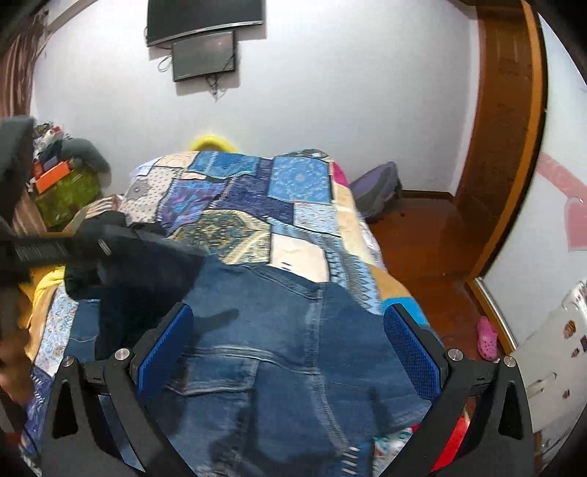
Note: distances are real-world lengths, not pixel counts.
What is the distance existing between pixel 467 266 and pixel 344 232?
1.166 meters

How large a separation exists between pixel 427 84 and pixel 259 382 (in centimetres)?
198.1

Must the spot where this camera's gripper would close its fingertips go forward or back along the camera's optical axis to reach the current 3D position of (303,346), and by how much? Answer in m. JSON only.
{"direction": "forward", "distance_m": 0.098}

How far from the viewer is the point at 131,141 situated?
4.017 ft

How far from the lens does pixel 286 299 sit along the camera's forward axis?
0.951 ft

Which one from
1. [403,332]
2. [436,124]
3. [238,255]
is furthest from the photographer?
[436,124]

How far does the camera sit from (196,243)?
0.405m

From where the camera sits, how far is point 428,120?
1.339m

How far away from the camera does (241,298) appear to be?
0.301 metres

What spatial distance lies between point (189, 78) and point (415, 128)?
1647 millimetres

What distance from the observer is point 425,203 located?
1.719 m

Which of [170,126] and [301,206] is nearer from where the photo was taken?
[301,206]

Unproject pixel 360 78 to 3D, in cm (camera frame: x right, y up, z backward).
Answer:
(49.2, 110.5, -114.6)

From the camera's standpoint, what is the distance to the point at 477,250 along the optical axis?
1.235 m

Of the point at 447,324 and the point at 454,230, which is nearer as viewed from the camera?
the point at 447,324

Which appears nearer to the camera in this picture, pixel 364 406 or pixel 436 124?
pixel 364 406

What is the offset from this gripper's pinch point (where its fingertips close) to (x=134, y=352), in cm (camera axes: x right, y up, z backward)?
(-5.8, -0.4, 6.5)

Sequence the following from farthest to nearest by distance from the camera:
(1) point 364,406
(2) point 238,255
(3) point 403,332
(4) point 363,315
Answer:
1. (2) point 238,255
2. (4) point 363,315
3. (1) point 364,406
4. (3) point 403,332

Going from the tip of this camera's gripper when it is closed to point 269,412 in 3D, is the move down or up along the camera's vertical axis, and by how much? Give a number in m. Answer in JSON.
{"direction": "down", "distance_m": 0.111}

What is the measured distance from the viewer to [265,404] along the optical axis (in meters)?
0.164

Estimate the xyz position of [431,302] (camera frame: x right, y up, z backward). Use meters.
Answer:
(0.735, -0.290, -0.941)

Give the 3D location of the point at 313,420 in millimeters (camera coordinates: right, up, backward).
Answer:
(25, -155, -155)

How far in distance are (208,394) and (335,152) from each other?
5.302ft

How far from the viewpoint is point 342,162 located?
1.558m

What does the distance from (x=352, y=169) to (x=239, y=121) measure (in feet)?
2.921

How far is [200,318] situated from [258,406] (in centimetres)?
15.9

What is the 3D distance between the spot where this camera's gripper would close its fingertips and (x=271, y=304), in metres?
0.163
